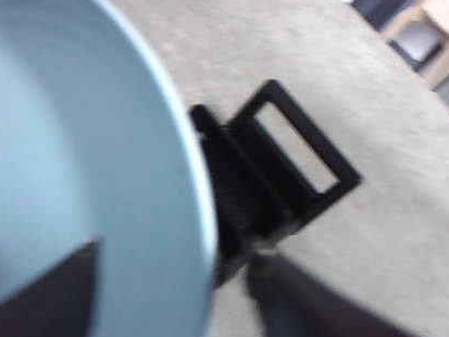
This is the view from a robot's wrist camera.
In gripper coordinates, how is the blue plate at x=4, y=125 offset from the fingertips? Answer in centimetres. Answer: 6.7 cm left, 1.4 cm up, 7.1 cm forward
